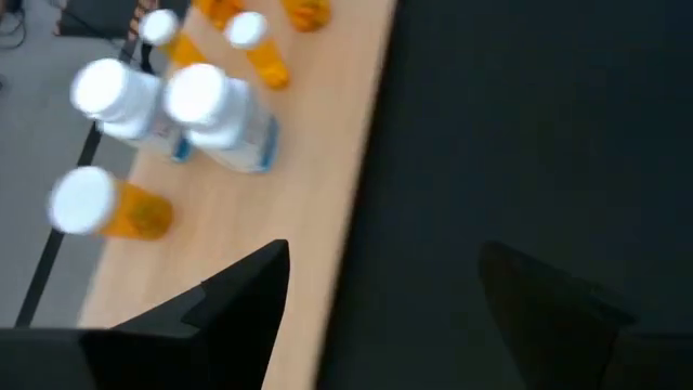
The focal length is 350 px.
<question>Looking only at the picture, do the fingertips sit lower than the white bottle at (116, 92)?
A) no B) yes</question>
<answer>B</answer>
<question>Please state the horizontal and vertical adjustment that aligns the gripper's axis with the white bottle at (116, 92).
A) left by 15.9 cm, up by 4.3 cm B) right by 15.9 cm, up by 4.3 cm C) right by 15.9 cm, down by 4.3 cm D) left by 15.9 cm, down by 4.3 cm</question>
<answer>A</answer>
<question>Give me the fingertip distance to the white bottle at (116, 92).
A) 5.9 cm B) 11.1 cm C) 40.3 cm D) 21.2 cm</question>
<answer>D</answer>
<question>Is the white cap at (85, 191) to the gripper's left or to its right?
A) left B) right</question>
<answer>A</answer>
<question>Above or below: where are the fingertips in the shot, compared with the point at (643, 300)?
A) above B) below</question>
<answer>A</answer>
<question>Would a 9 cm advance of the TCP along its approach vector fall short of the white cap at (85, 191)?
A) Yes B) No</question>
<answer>A</answer>
